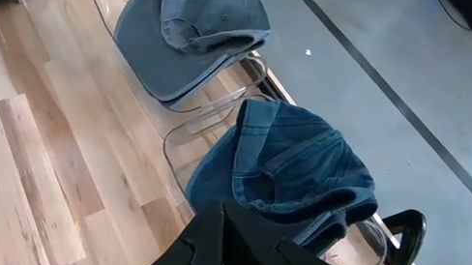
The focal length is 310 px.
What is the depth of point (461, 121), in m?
1.780
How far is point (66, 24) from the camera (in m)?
0.574
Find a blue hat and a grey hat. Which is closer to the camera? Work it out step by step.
Blue hat: at (296, 171), depth ≈ 38.3 cm
Grey hat: at (191, 26), depth ≈ 49.9 cm
Compare the depths: 38.3 < 49.9
Closer: blue hat
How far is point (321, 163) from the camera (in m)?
0.380
